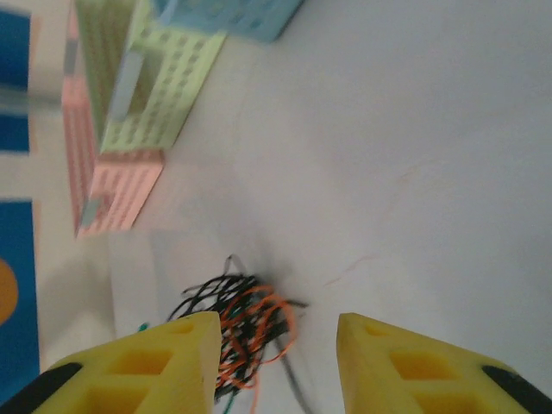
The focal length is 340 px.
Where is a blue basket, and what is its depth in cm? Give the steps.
Position in the image: (261, 21)
Edges: (159, 21), (289, 21)
Apparent span = 289 − 159 = 130 px
True span ≈ 8.6 cm
Depth = focal length × true span ÷ apparent span = 340 × 8.6 ÷ 130 = 22.5 cm
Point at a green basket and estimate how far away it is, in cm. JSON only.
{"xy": [148, 68], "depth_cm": 29.5}
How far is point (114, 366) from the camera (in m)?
0.065
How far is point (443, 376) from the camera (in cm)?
6.4
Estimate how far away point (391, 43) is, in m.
0.173
